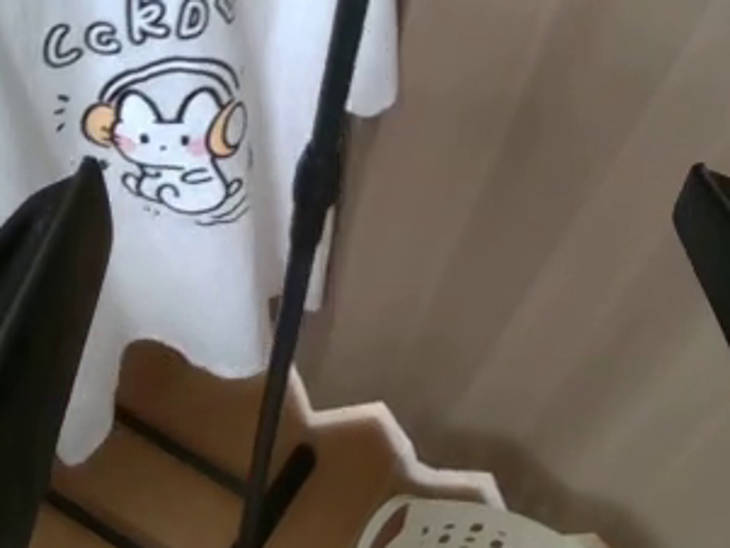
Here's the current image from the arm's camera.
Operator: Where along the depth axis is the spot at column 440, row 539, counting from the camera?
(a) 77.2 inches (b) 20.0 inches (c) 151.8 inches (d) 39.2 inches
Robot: d
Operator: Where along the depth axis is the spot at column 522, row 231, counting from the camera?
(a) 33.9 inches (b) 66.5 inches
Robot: a
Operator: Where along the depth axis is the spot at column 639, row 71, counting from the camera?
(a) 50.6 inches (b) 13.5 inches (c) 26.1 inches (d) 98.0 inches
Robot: c
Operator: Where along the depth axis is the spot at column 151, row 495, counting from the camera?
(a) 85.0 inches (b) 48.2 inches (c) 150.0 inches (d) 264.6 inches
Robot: b
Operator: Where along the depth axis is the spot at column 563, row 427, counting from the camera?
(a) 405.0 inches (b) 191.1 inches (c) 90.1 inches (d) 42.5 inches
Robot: d
